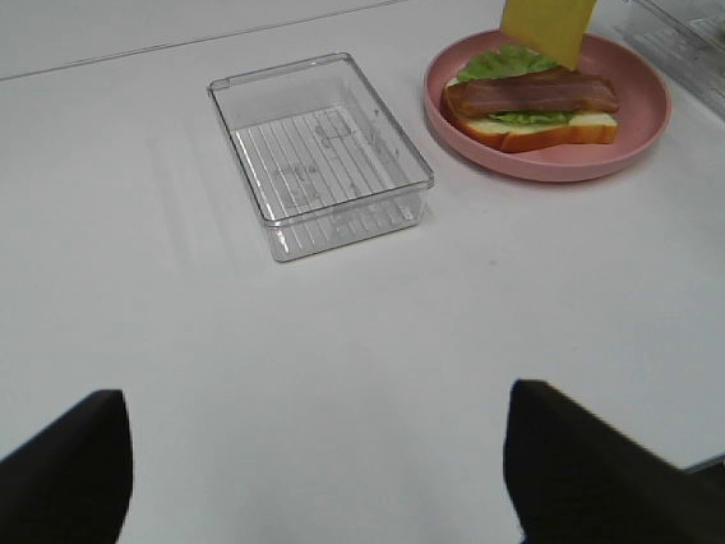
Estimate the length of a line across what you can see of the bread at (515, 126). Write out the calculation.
Real size ≈ 14.6 cm
Opposite edges: (442, 115), (613, 141)
Size in the image = √((613 − 442)² + (141 − 115)²) = 173 px
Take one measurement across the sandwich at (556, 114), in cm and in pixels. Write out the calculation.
Real size ≈ 14.8 cm
Opposite edges: (455, 77), (615, 137)
Size in the image = √((615 − 455)² + (137 − 77)²) = 171 px
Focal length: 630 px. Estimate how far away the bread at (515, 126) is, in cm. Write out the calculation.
Distance = focal length × real size / size in the image = 630 × 14.6 / 173 = 53.2 cm
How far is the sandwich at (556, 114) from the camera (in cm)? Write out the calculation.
Distance = focal length × real size / size in the image = 630 × 14.8 / 171 = 54.5 cm
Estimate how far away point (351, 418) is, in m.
0.389
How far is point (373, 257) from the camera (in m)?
0.477
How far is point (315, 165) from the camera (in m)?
0.549
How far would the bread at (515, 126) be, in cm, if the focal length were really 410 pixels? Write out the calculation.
Distance = focal length × real size / size in the image = 410 × 14.6 / 173 = 34.6 cm
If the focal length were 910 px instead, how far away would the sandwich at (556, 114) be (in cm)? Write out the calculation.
Distance = focal length × real size / size in the image = 910 × 14.8 / 171 = 78.8 cm
